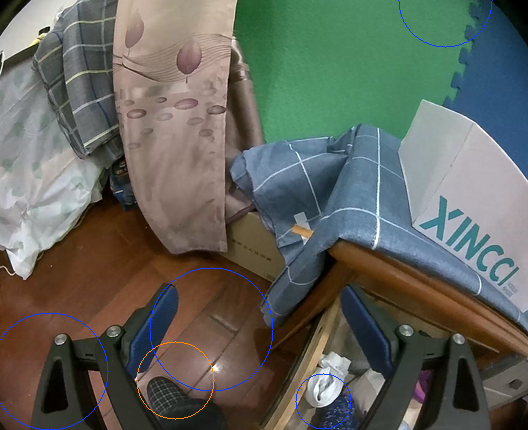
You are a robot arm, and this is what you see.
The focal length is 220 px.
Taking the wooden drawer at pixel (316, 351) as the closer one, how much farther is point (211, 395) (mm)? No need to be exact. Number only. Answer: 178
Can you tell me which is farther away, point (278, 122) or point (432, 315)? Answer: point (278, 122)
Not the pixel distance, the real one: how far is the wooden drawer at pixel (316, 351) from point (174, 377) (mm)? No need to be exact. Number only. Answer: 456
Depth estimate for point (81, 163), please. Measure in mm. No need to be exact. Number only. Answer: 613
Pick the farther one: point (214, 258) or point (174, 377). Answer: point (214, 258)
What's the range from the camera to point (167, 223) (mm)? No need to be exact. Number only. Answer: 593
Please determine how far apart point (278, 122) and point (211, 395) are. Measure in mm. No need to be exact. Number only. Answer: 797
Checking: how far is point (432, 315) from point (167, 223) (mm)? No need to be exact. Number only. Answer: 655
